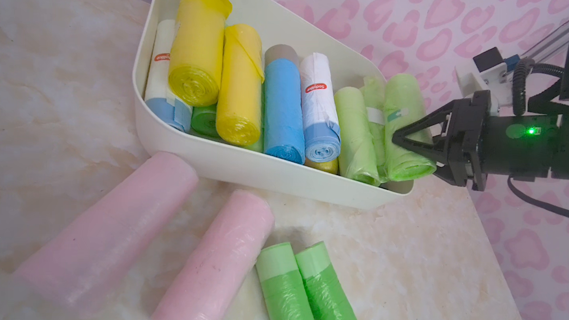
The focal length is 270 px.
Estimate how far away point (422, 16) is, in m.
0.490
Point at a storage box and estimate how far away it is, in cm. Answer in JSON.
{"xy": [227, 163], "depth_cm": 25.7}
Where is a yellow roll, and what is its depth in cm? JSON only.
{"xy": [205, 6], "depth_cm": 28.1}
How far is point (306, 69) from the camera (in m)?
0.361
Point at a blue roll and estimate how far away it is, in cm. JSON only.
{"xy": [282, 121], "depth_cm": 28.2}
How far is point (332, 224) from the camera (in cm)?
37.3
